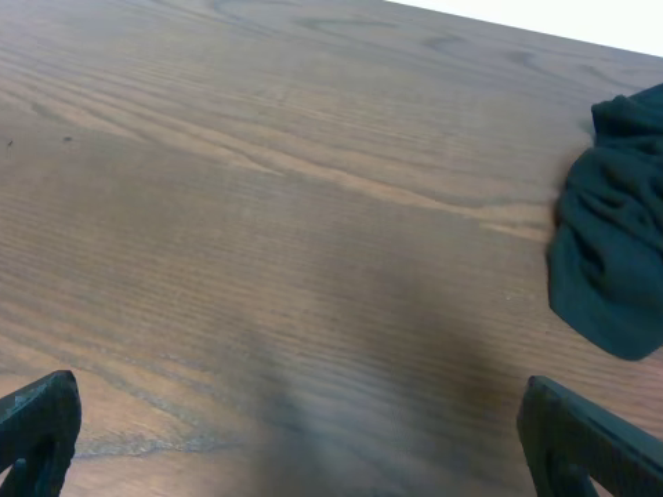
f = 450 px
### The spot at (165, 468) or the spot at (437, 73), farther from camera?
the spot at (437, 73)

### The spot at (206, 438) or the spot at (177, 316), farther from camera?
the spot at (177, 316)

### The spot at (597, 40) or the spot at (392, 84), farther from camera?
the spot at (597, 40)

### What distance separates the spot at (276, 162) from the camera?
0.327 meters

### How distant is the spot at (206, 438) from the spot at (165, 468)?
0.021 meters

